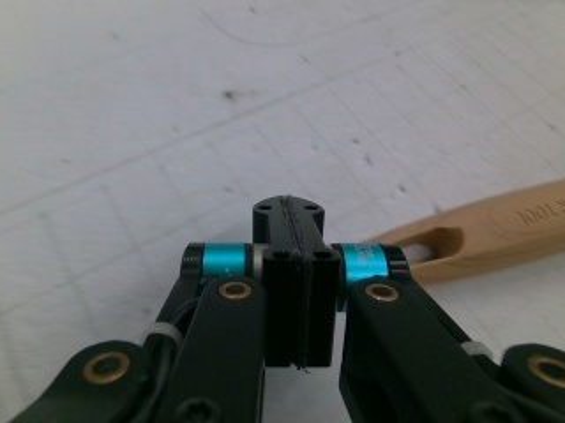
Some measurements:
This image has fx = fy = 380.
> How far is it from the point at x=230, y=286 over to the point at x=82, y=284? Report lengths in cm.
6 centimetres.
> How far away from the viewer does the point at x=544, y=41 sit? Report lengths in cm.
21 centimetres.
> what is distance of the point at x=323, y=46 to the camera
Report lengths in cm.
18 centimetres.
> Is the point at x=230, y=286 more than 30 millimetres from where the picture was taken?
Yes.
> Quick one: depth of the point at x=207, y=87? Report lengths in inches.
6 inches.
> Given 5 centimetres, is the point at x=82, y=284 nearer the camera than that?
No.
